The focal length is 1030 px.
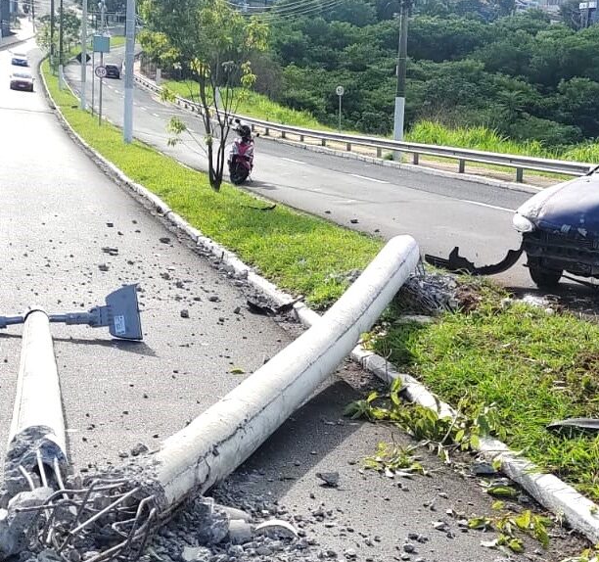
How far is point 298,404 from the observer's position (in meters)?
5.77

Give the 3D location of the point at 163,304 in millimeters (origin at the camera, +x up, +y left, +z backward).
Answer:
(-206, 1212, -9238)

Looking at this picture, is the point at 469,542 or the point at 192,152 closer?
the point at 469,542

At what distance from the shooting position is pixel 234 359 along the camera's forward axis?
734 cm

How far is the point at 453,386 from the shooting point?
6382 millimetres

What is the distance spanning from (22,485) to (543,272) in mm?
7075

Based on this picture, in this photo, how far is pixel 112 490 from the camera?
4081 mm

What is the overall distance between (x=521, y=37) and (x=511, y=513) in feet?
244

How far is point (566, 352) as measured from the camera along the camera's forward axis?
22.5 ft

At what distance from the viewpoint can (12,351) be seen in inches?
282

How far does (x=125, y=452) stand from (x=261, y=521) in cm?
102

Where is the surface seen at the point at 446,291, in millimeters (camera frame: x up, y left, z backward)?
(-85, -1220, -8493)

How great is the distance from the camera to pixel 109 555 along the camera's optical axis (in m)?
3.82

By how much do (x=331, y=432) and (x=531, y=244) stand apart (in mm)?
4686

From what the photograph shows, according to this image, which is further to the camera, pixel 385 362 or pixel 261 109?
pixel 261 109

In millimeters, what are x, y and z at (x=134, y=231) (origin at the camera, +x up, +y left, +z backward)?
(650, 2170, -13628)

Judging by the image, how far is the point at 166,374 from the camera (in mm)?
6852

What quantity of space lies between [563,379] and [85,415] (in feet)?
9.41

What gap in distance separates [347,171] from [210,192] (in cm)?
1177

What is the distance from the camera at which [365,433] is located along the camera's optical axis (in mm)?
5870

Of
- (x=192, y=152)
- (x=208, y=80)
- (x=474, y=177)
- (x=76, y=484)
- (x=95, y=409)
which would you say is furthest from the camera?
(x=192, y=152)

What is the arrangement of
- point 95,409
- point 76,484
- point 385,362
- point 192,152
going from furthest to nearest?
point 192,152 → point 385,362 → point 95,409 → point 76,484
